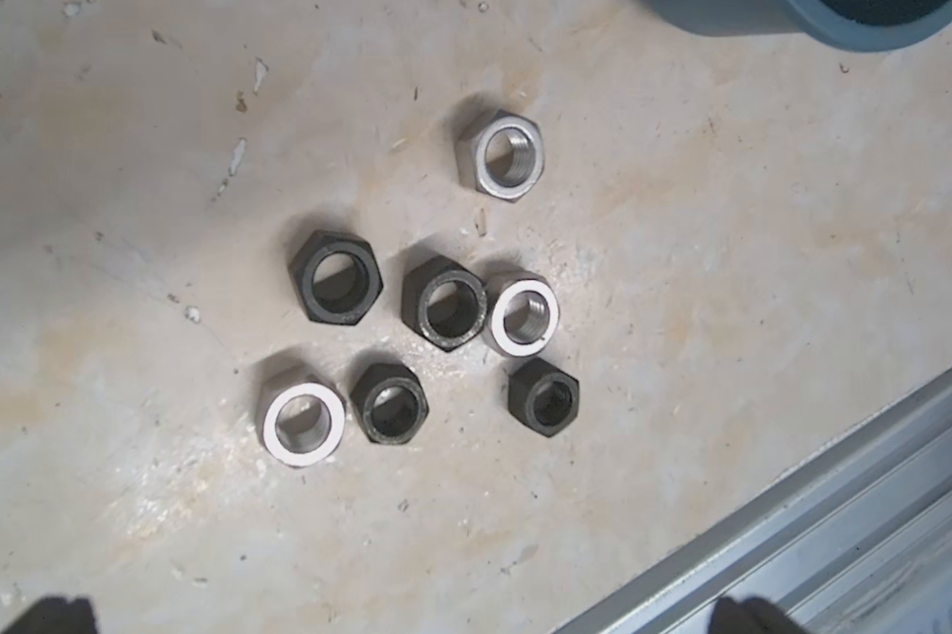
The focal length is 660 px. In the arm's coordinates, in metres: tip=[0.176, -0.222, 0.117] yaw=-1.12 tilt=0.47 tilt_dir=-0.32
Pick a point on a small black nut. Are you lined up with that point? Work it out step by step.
Small black nut: pixel (441, 297)
Going straight down, the gripper lands at: (263, 378)
Offset right in the picture ≈ 0.056 m
Offset up in the picture ≈ 0.019 m
Picture right, in the arm's axes = (cos(yaw), sin(yaw)) = (cos(-1.12), sin(-1.12)) = (0.436, -0.900)
Picture up, in the arm's axes = (-sin(yaw), cos(yaw)) = (0.900, 0.436)
Move = offset right × picture right + offset up × picture up = 0.056 × (0.436, -0.900) + 0.019 × (0.900, 0.436) = (0.042, -0.042) m
Goal = tip + move = (0.176, -0.222) + (0.042, -0.042) = (0.218, -0.264) m
Length of the move = √(0.042² + (-0.042)²) = 0.059 m
Lined up (within 0.02 m)? 0.059 ≥ 0.02, so no
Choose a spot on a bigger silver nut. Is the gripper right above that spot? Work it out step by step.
Bigger silver nut: pixel (501, 148)
Going straight down, the gripper lands at: (263, 378)
Offset right in the picture ≈ 0.075 m
Offset up in the picture ≈ 0.061 m
Picture right, in the arm's axes = (cos(yaw), sin(yaw)) = (cos(-1.12), sin(-1.12)) = (0.436, -0.900)
Picture up, in the arm's axes = (-sin(yaw), cos(yaw)) = (0.900, 0.436)
Move = offset right × picture right + offset up × picture up = 0.075 × (0.436, -0.900) + 0.061 × (0.900, 0.436) = (0.088, -0.041) m
Goal = tip + move = (0.176, -0.222) + (0.088, -0.041) = (0.264, -0.263) m
Length of the move = √(0.088² + (-0.041)²) = 0.097 m
Lined up (within 0.02 m)? 0.097 ≥ 0.02, so no
